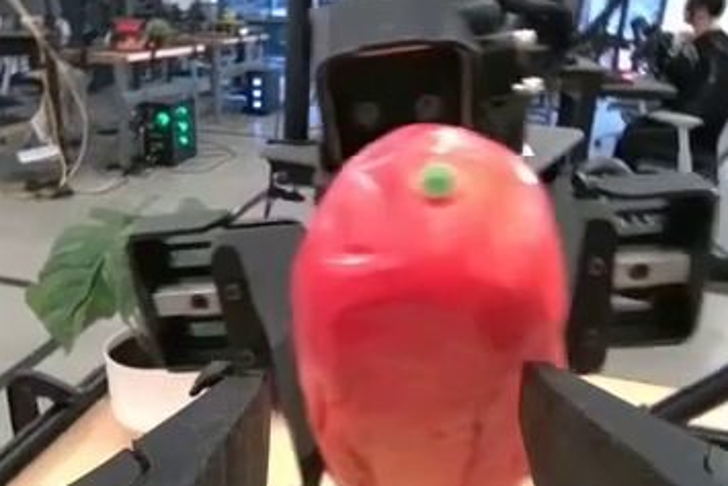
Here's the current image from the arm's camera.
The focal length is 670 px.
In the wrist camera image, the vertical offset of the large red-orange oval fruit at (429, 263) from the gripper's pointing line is 0.02 meters up.
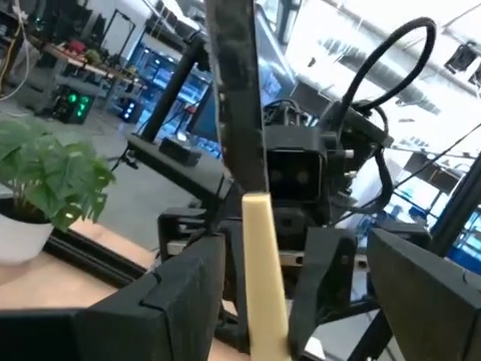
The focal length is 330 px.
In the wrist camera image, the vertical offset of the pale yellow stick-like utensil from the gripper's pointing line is 0.02 meters down.
